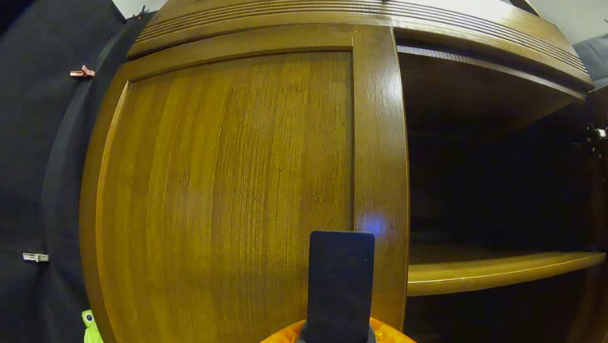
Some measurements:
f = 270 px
Tell me the distance between the point at (117, 169) and the point at (186, 291). I need it in centimetres. Number only. 13.0
Relative to the point at (261, 300), how far back does the point at (391, 15) sit in centimetres? Number only. 4.4
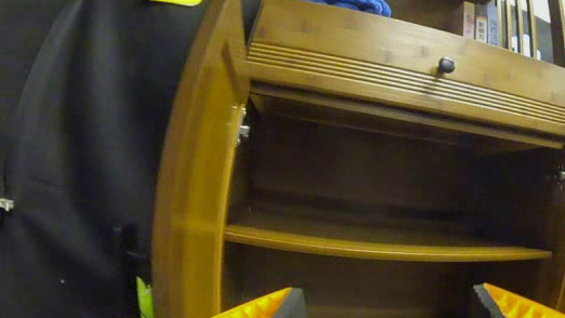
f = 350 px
Tell me the distance between the point at (116, 276) and the point at (178, 287). I need it in centimetres. Number only. 82.9
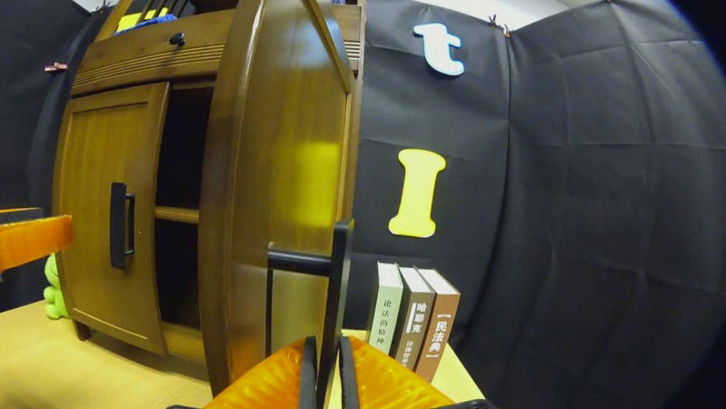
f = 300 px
Tell me the distance between the point at (484, 334) and the point at (409, 85). I need it in centimetres. Number only. 104.4
